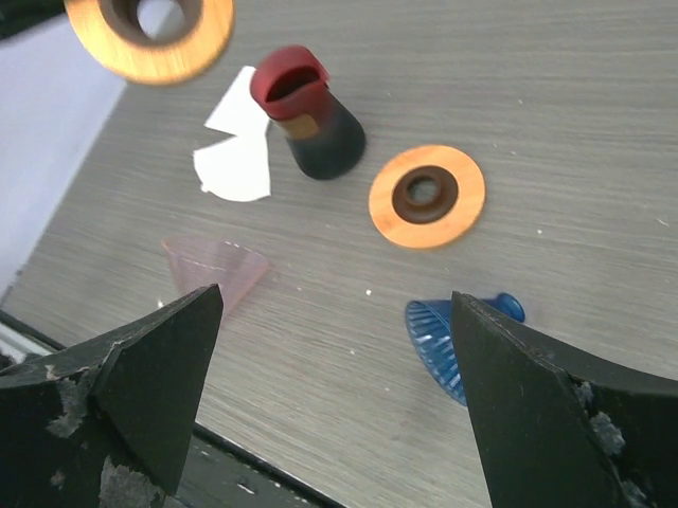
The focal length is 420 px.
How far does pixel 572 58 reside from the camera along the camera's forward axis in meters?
0.43

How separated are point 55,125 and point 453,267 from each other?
73.8 centimetres

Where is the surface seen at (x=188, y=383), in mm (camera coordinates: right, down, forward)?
(-45, 38, 121)

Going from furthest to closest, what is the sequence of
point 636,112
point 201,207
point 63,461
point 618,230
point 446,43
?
1. point 201,207
2. point 446,43
3. point 636,112
4. point 618,230
5. point 63,461

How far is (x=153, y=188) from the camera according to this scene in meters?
0.61

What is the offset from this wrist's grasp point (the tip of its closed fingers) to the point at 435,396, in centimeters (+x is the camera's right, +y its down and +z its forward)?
(8.7, 10.9, 21.7)

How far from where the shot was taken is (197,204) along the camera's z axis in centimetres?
56.4

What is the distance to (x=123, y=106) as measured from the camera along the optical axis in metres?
0.73

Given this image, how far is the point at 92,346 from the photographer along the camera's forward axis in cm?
9.0

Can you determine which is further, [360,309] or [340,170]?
[340,170]

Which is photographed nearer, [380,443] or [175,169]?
[380,443]

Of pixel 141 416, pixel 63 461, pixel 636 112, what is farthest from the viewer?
pixel 636 112

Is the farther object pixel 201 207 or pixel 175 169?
pixel 175 169

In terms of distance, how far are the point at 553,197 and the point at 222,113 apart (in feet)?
1.52

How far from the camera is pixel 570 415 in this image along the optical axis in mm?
72

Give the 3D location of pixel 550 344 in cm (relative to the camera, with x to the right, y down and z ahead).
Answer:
(4.8, 2.1, 9.5)

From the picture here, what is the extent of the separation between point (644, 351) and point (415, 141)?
0.29 metres

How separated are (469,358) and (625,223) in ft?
1.04

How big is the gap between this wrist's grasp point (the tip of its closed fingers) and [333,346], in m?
0.28

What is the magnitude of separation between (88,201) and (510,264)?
637mm

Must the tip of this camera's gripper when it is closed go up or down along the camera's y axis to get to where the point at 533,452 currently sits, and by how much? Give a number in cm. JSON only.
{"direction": "down", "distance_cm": 2.4}

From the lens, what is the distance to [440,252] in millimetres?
411

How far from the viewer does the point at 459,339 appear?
0.14 metres

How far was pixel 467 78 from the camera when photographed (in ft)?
1.55

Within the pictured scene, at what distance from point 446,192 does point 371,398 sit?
0.21 m

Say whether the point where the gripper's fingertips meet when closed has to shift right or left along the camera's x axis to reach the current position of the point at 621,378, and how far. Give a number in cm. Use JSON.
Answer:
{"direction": "right", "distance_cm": 5.3}

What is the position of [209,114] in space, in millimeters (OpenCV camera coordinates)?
(-199, -210, 625)
